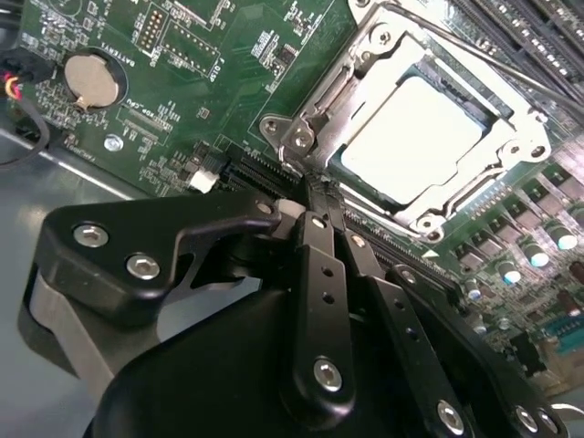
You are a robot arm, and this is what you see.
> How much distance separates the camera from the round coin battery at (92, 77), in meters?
Maybe 0.134m.
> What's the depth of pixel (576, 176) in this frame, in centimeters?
Around 15.2cm.
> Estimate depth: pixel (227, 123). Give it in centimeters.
Estimated at 14.8cm.
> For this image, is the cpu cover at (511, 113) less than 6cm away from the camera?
Nope
